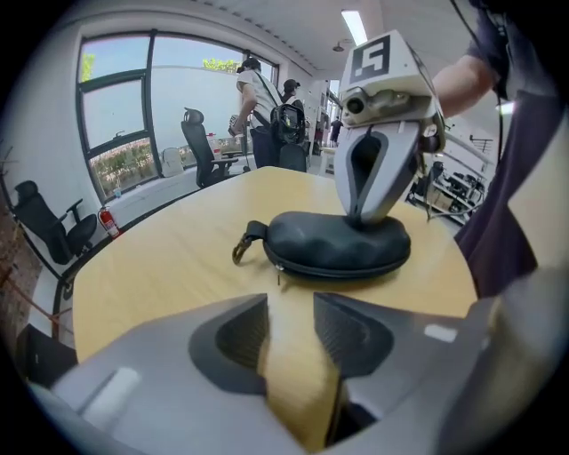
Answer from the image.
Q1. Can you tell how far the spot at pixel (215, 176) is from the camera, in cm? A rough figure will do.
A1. ~112 centimeters

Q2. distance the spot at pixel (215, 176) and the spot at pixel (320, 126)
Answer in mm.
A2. ~3443 millimeters

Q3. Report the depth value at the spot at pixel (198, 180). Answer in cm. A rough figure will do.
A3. ~111 centimeters

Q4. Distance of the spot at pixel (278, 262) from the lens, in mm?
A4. ~111 millimeters

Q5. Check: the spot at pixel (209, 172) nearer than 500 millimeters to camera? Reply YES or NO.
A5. NO

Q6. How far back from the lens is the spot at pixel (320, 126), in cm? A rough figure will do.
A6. ~315 centimeters

